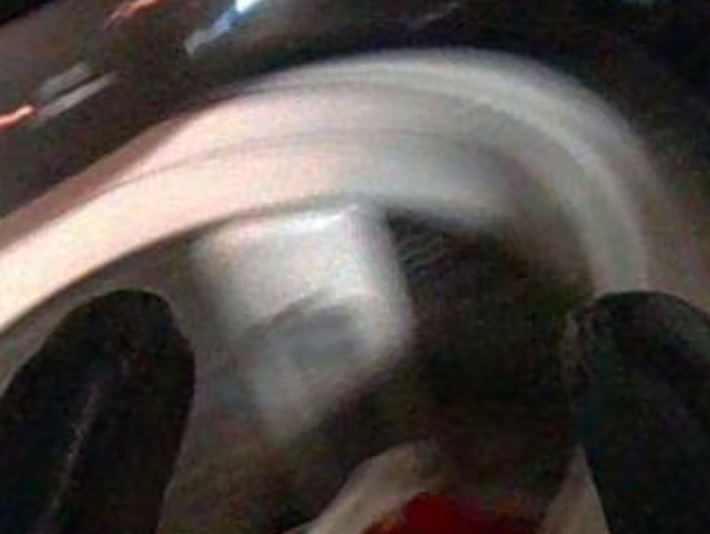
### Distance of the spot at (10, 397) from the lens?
7.5 centimetres

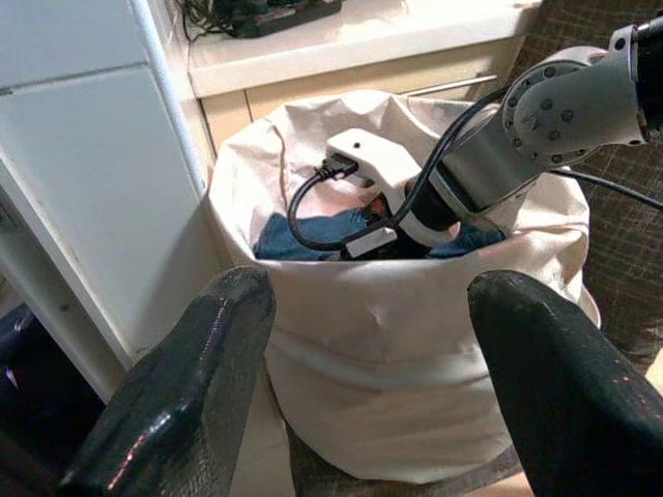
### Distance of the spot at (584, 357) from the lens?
6.3 centimetres

